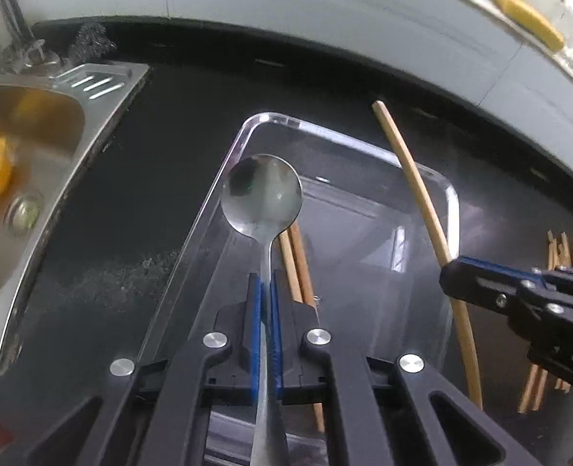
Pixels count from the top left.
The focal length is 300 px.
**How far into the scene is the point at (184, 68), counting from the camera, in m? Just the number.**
0.323

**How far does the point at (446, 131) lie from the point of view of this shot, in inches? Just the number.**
13.8

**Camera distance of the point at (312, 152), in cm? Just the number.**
26.7

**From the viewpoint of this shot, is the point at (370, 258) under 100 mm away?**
No

